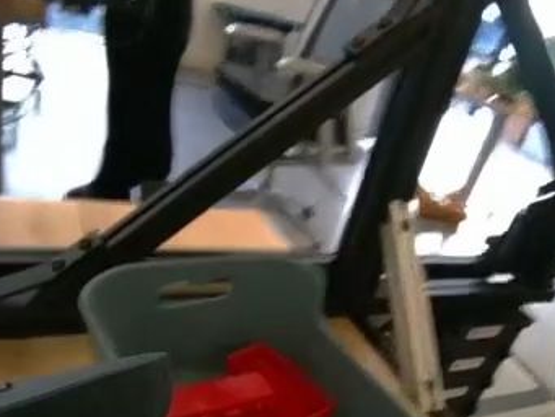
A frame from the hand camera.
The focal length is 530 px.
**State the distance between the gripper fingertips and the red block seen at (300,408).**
19.1 centimetres

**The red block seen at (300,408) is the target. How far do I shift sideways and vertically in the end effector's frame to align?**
2.0 centimetres to the left, 11.1 centimetres down

